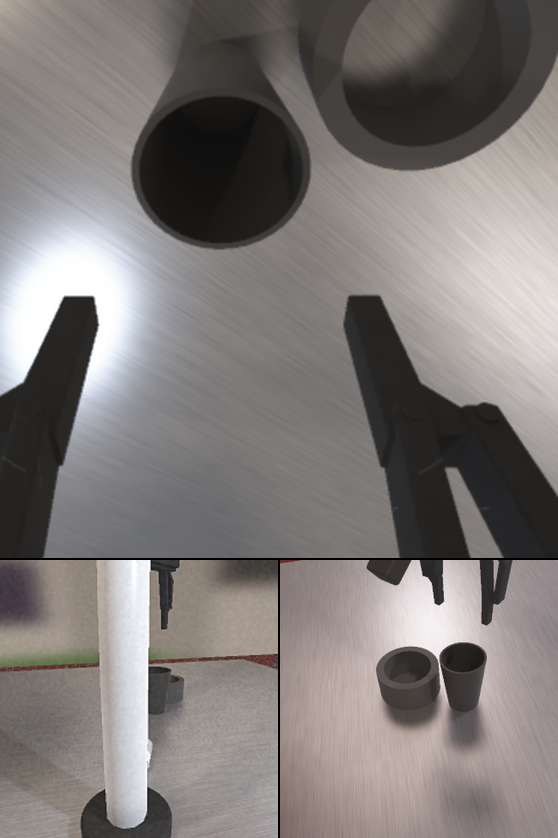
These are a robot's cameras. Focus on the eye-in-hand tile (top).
What's the remaining forward stroke to the roll of tape? -> Roughly 0.15 metres.
Camera view: the roll of tape left or right of the gripper? -> Right.
Is my end effector aligned on the cup inside 0.05 metres? Answer yes or no. -> Yes.
Determine the axial distance between the fingertips and the cup. -> Roughly 0.15 metres.
